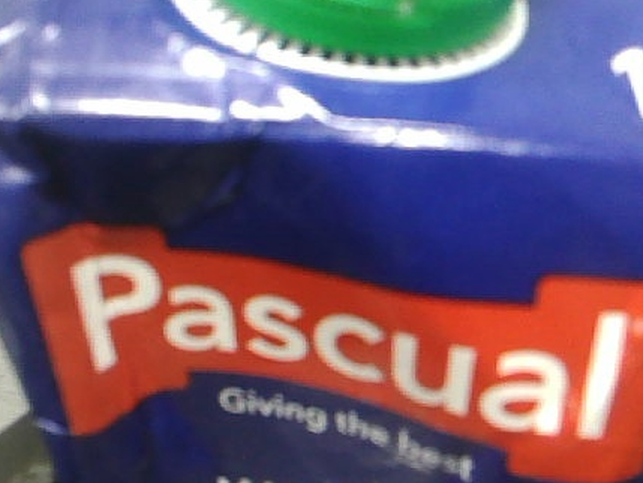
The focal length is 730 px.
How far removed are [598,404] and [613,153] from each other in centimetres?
2.2

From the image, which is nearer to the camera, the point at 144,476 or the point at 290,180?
the point at 290,180

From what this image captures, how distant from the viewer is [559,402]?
0.06m

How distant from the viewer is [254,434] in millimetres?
68

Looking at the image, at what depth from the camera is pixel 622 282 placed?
5.4 cm

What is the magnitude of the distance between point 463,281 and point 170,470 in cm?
3.6

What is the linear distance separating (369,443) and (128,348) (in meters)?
0.02

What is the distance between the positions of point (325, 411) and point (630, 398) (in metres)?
0.03

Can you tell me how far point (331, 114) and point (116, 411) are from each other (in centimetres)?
3.5

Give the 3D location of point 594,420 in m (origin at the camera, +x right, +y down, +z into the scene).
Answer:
(0.023, 0.015, 0.061)

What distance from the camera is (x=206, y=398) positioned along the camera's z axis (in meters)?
0.07

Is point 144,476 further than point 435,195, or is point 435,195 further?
point 144,476

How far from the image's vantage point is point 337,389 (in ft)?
0.21

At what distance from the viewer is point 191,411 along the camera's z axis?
67 mm

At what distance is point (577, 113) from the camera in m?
0.05

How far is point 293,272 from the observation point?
5.7 centimetres

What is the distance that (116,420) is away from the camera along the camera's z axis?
2.66 inches

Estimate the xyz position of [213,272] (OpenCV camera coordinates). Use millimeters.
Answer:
(-8, 2, 58)

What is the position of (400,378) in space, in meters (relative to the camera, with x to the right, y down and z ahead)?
(0.007, 0.011, 0.061)

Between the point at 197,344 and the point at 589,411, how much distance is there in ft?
0.11
